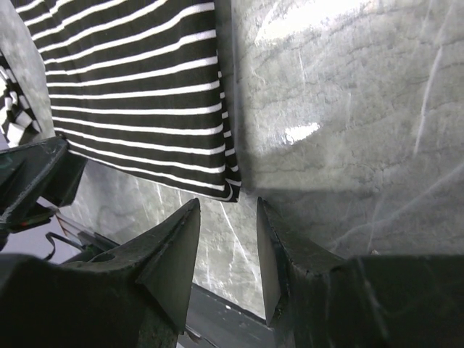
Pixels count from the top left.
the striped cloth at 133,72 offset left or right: left 5.5 centimetres
